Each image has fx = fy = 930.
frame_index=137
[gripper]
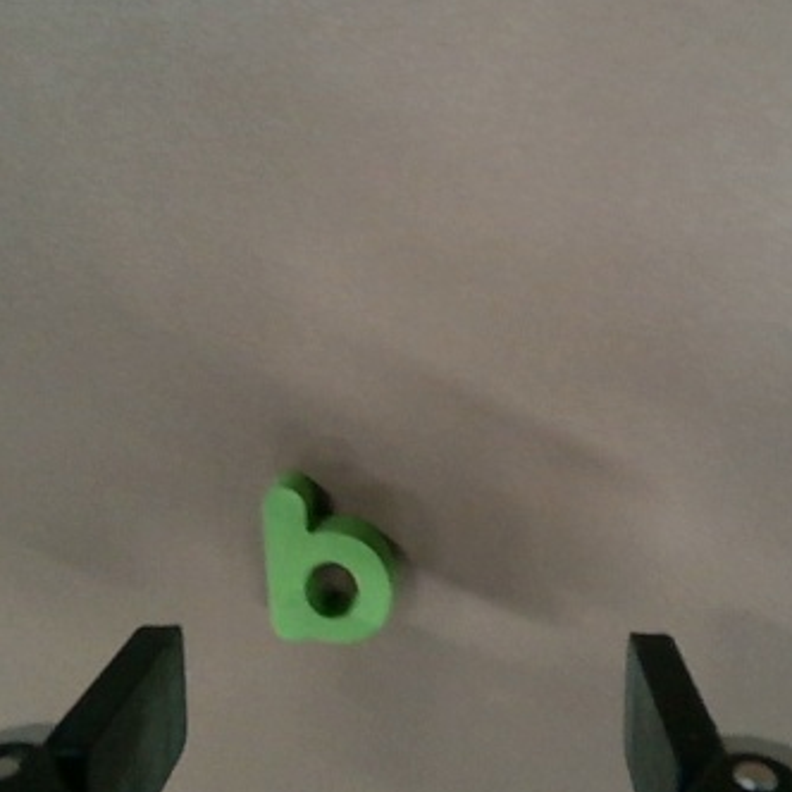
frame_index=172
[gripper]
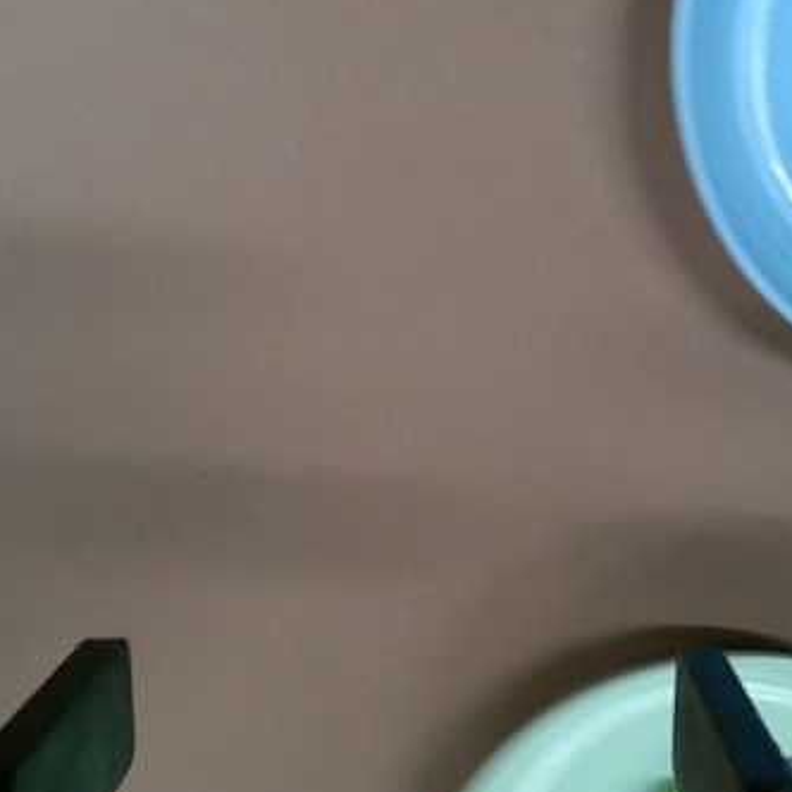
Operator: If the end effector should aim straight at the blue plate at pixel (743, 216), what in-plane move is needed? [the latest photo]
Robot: Right by 8.8 cm, up by 8.9 cm.
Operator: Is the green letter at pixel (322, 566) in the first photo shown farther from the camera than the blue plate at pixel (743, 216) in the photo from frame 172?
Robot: Nope.
